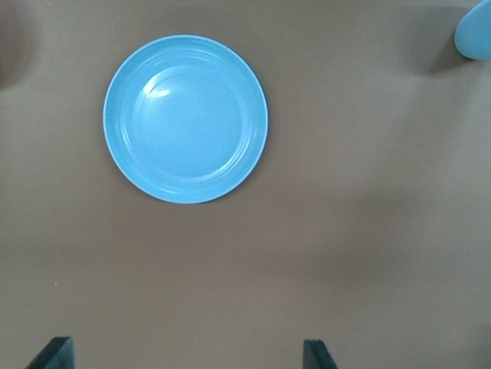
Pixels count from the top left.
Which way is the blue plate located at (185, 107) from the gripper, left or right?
left
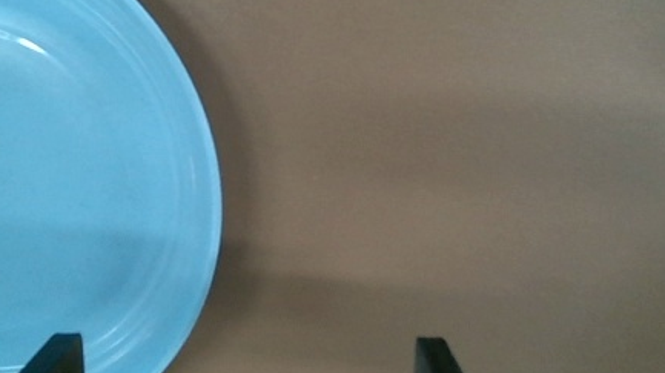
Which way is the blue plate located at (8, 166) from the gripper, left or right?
left
